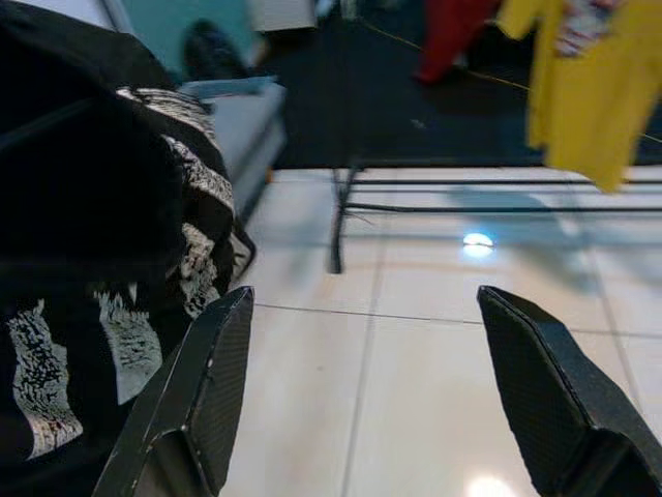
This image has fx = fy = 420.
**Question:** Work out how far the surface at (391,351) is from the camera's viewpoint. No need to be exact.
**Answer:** 94 centimetres

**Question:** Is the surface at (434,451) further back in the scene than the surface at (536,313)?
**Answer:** Yes

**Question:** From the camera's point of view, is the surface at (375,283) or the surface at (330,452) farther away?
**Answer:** The surface at (375,283)

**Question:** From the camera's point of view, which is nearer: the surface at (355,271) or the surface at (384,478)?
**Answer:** The surface at (384,478)

